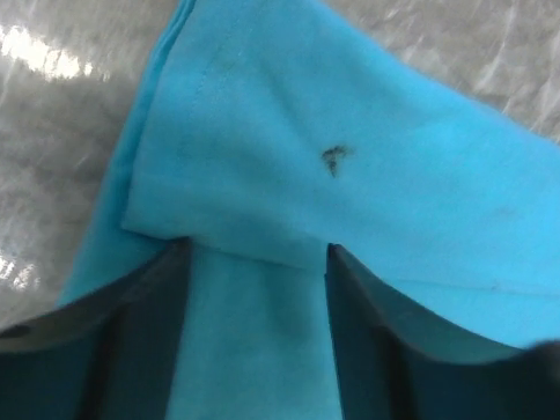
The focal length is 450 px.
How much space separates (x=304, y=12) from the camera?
0.492 feet

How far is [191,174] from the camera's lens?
14.6 cm

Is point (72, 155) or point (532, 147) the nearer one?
point (72, 155)

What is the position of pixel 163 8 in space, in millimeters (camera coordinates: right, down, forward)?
(-36, -62, 137)

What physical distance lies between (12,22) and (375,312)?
12.2cm

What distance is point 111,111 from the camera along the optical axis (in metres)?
0.137

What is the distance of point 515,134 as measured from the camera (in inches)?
7.80

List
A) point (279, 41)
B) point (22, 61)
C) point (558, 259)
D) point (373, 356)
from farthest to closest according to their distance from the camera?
point (558, 259) > point (279, 41) > point (22, 61) > point (373, 356)

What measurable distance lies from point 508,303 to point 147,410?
188mm

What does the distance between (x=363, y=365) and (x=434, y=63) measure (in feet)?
0.454

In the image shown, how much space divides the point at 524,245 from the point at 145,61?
0.627 ft

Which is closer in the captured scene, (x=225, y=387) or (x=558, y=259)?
(x=225, y=387)

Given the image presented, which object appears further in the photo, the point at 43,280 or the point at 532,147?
the point at 532,147

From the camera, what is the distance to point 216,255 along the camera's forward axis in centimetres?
15.7

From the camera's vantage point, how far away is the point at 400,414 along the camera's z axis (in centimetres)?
6.1

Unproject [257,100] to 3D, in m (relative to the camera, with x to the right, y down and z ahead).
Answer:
(-0.008, -0.037, 0.150)

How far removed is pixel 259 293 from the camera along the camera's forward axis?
0.167 metres

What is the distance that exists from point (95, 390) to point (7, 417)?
0.062 ft

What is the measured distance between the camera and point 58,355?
0.199ft

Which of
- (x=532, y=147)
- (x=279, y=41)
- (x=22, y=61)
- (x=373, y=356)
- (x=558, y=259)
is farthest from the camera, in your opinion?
(x=558, y=259)

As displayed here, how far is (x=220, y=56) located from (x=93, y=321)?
0.306 ft

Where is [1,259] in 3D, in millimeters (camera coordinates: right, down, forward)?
(-82, 15, 132)

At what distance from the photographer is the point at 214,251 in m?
0.157
